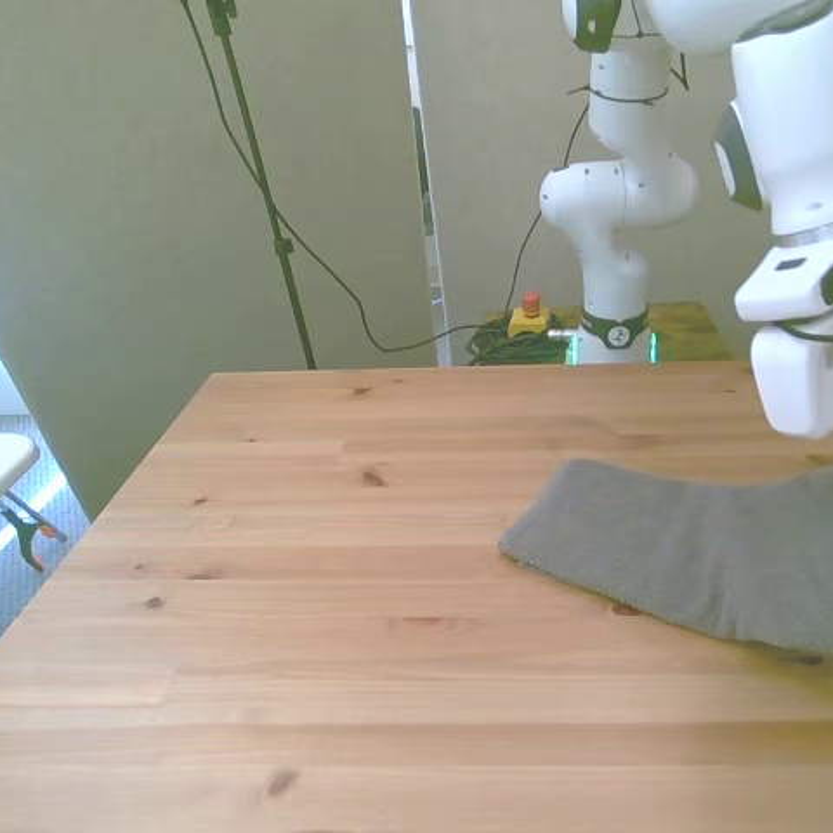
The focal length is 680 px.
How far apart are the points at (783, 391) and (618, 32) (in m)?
0.547
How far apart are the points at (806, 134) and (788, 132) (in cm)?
1.0
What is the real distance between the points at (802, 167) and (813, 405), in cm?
14.7
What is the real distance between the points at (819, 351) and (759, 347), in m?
0.036
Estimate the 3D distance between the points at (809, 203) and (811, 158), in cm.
2.7
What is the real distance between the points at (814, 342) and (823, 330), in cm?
1.2
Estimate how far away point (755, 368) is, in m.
0.452
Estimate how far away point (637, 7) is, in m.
0.752
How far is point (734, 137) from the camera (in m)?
0.478
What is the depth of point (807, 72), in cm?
39.9
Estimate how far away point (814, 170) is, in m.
0.419
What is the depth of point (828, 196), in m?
0.422
